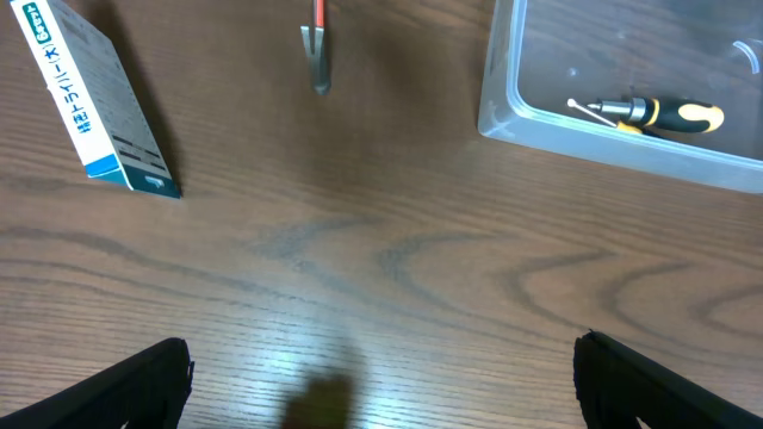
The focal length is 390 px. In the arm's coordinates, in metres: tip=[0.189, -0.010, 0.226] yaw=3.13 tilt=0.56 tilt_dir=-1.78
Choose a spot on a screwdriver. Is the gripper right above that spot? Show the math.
Screwdriver: pixel (665, 113)
Where the gripper would land: (347, 279)
Gap right in the image ≈ 0.287 m
Gap up in the image ≈ 0.152 m
Image right, in the arm's axes = (cos(yaw), sin(yaw)) = (cos(3.13), sin(3.13)) = (-1.000, 0.012)
Image up, in the arm's axes = (-sin(yaw), cos(yaw)) = (-0.012, -1.000)
Move = gap right · image right + gap up · image up = 0.287 · (-1.000, 0.012) + 0.152 · (-0.012, -1.000) = (-0.289, -0.149) m
Goal = tip + move = (0.189, -0.010) + (-0.289, -0.149) = (-0.100, -0.159) m
Distance to move = √((-0.289)² + (-0.149)²) = 0.325 m
Lined up (within 0.02 m)? 0.325 ≥ 0.02, so no
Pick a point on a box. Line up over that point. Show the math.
Box: pixel (73, 49)
Where the gripper would land: (347, 279)
Gap right in the image ≈ -0.187 m
Gap up in the image ≈ 0.156 m
Image right, in the arm's axes = (cos(yaw), sin(yaw)) = (cos(3.13), sin(3.13)) = (-1.000, 0.012)
Image up, in the arm's axes = (-sin(yaw), cos(yaw)) = (-0.012, -1.000)
Move = gap right · image right + gap up · image up = -0.187 · (-1.000, 0.012) + 0.156 · (-0.012, -1.000) = (0.185, -0.158) m
Goal = tip + move = (0.189, -0.010) + (0.185, -0.158) = (0.374, -0.168) m
Distance to move = √(0.185² + (-0.158)²) = 0.243 m
Lined up to begin with (within 0.02 m)? 0.243 ≥ 0.02, so no
